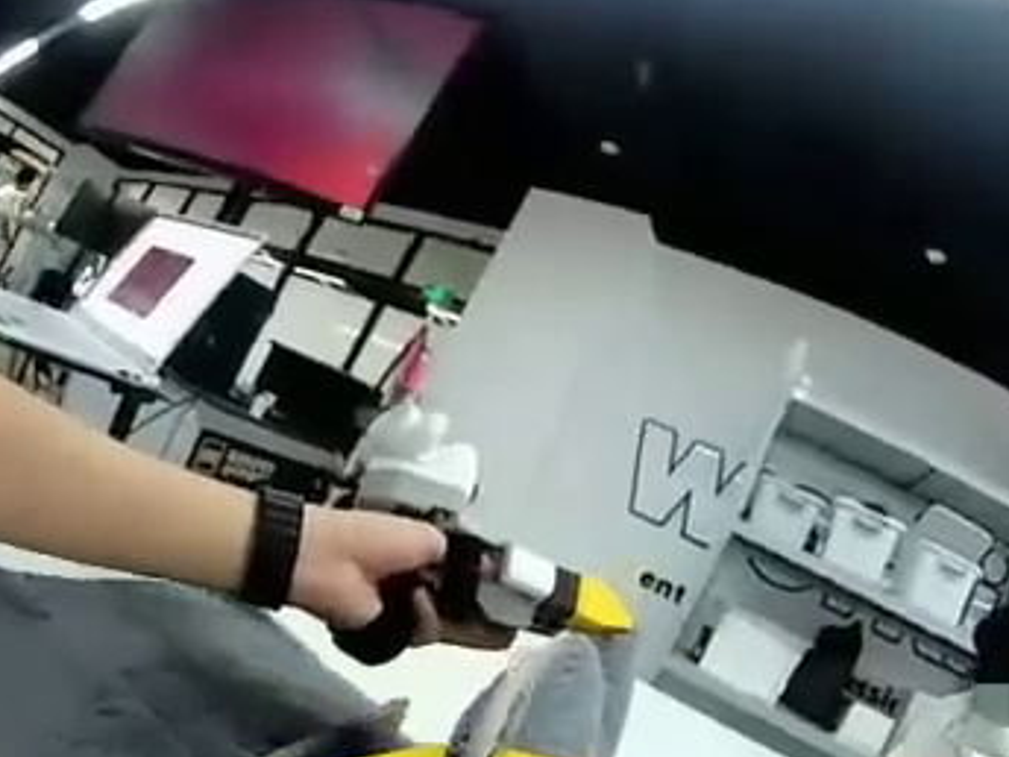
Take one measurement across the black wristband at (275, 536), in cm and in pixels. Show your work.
Actual size: about 6.0 cm
Opposite edges: (262, 606), (283, 494)
Apparent size = sqrt((283 - 262)^2 + (606 - 494)^2) = 114 px
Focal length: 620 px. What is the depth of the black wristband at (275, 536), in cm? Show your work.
Depth = focal length * actual size / apparent size = 620 * 6.0 / 114 = 32.6 cm
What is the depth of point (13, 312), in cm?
63.3
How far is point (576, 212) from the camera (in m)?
3.218
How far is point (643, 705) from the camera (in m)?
0.925
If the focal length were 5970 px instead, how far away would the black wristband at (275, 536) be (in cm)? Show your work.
Depth = focal length * actual size / apparent size = 5970 * 6.0 / 114 = 314.2 cm
